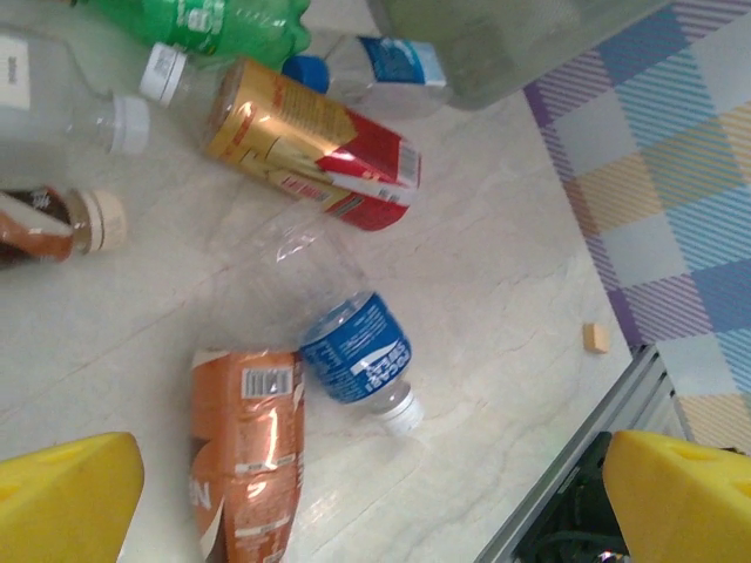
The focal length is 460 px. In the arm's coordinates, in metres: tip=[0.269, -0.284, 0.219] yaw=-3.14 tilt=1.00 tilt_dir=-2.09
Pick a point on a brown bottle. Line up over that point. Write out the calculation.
Brown bottle: at (48, 225)
Going straight down, the gripper lands at: (138, 457)
Offset right in the picture ≈ -0.064 m
Offset up in the picture ≈ 0.098 m
Picture right, in the arm's axes = (cos(yaw), sin(yaw)) = (cos(-3.14), sin(-3.14)) = (-1.000, -0.002)
Picture up, in the arm's axes = (-sin(yaw), cos(yaw)) = (0.002, -1.000)
Move = offset right × picture right + offset up × picture up = -0.064 × (-1.000, -0.002) + 0.098 × (0.002, -1.000) = (0.064, -0.098) m
Target = tip + move = (0.269, -0.284) + (0.064, -0.098) = (0.333, -0.382) m
Distance to move = √(0.064² + (-0.098)²) = 0.117 m
Already lined up (within 0.02 m)? 0.117 ≥ 0.02, so no
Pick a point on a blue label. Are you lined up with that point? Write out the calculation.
Blue label: at (366, 352)
Going straight down, the gripper lands at: (138, 457)
Offset right in the picture ≈ 0.101 m
Offset up in the picture ≈ 0.058 m
Picture right, in the arm's axes = (cos(yaw), sin(yaw)) = (cos(-3.14), sin(-3.14)) = (-1.000, -0.002)
Picture up, in the arm's axes = (-sin(yaw), cos(yaw)) = (0.002, -1.000)
Move = offset right × picture right + offset up × picture up = 0.101 × (-1.000, -0.002) + 0.058 × (0.002, -1.000) = (-0.101, -0.058) m
Target = tip + move = (0.269, -0.284) + (-0.101, -0.058) = (0.168, -0.342) m
Distance to move = √((-0.101)² + (-0.058)²) = 0.116 m
Lined up (within 0.02 m)? 0.116 ≥ 0.02, so no
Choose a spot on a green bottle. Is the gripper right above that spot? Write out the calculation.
Green bottle: at (262, 29)
Going straight down, the gripper lands at: (138, 457)
Offset right in the picture ≈ 0.019 m
Offset up in the picture ≈ 0.263 m
Picture right, in the arm's axes = (cos(yaw), sin(yaw)) = (cos(-3.14), sin(-3.14)) = (-1.000, -0.002)
Picture up, in the arm's axes = (-sin(yaw), cos(yaw)) = (0.002, -1.000)
Move = offset right × picture right + offset up × picture up = 0.019 × (-1.000, -0.002) + 0.263 × (0.002, -1.000) = (-0.018, -0.263) m
Target = tip + move = (0.269, -0.284) + (-0.018, -0.263) = (0.251, -0.547) m
Distance to move = √((-0.018)² + (-0.263)²) = 0.264 m
Lined up (within 0.02 m)? 0.264 ≥ 0.02, so no
